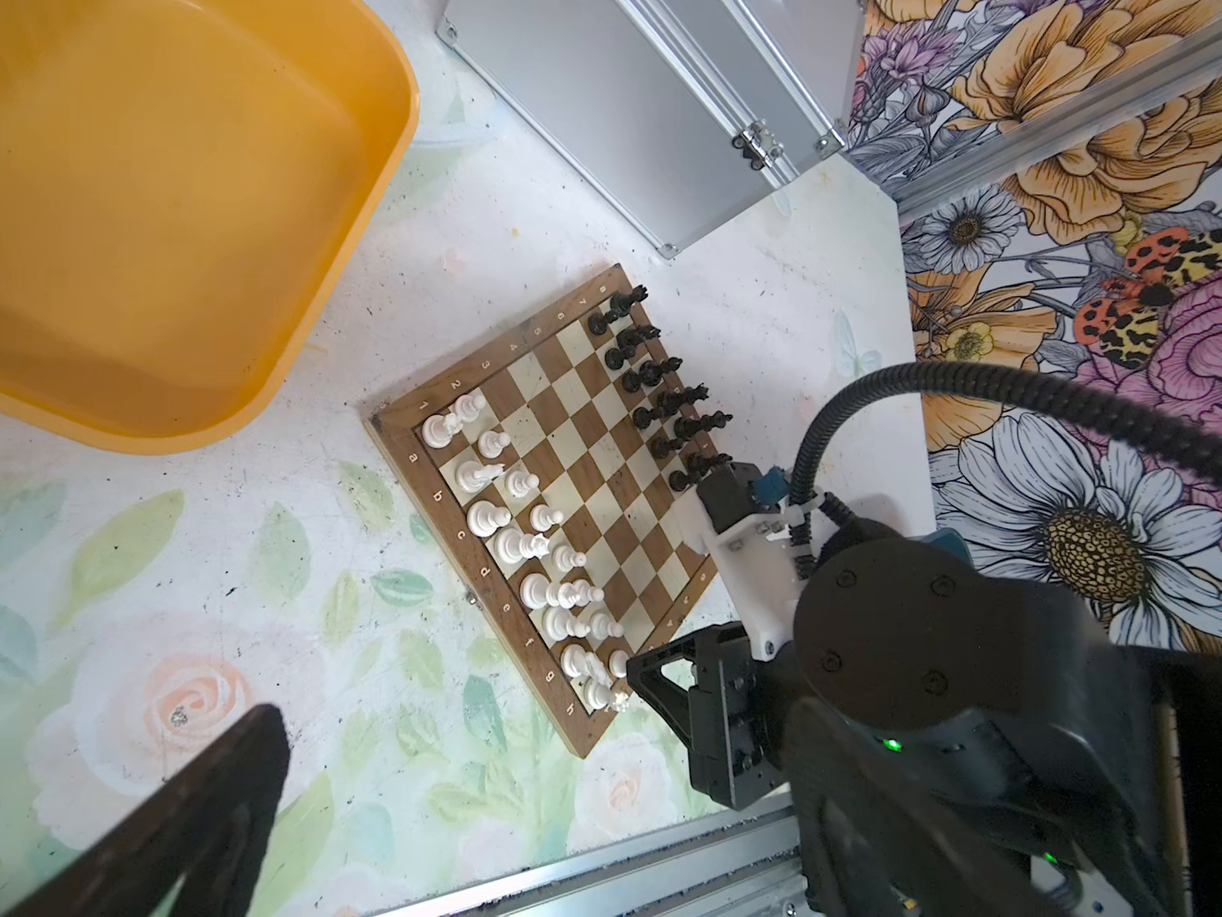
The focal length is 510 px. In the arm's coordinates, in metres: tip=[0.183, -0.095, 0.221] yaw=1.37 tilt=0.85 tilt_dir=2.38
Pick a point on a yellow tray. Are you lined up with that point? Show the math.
Yellow tray: pixel (108, 176)
Where the gripper would land if lowered straight down: (323, 629)
Gap right in the picture ≈ -0.117 m
Gap up in the picture ≈ 0.204 m
Picture right, in the arm's axes = (cos(yaw), sin(yaw)) = (cos(1.37), sin(1.37)) = (0.199, 0.980)
Picture up, in the arm's axes = (-sin(yaw), cos(yaw)) = (-0.980, 0.199)
Move = gap right × picture right + gap up × picture up = -0.117 × (0.199, 0.980) + 0.204 × (-0.980, 0.199) = (-0.223, -0.074) m
Goal = tip + move = (0.183, -0.095) + (-0.223, -0.074) = (-0.040, -0.169) m
Distance to move = √((-0.223)² + (-0.074)²) = 0.235 m
Lined up (within 0.02 m)? 0.235 ≥ 0.02, so no
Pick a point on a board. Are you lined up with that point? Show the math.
Board: pixel (560, 403)
Where the gripper would land if lowered straight down: (323, 629)
Gap right in the picture ≈ 0.140 m
Gap up in the picture ≈ 0.134 m
Picture right, in the arm's axes = (cos(yaw), sin(yaw)) = (cos(1.37), sin(1.37)) = (0.199, 0.980)
Picture up, in the arm's axes = (-sin(yaw), cos(yaw)) = (-0.980, 0.199)
Move = gap right × picture right + gap up × picture up = 0.140 × (0.199, 0.980) + 0.134 × (-0.980, 0.199) = (-0.103, 0.164) m
Goal = tip + move = (0.183, -0.095) + (-0.103, 0.164) = (0.080, 0.069) m
Distance to move = √((-0.103)² + 0.164²) = 0.194 m
Lined up (within 0.02 m)? 0.194 ≥ 0.02, so no
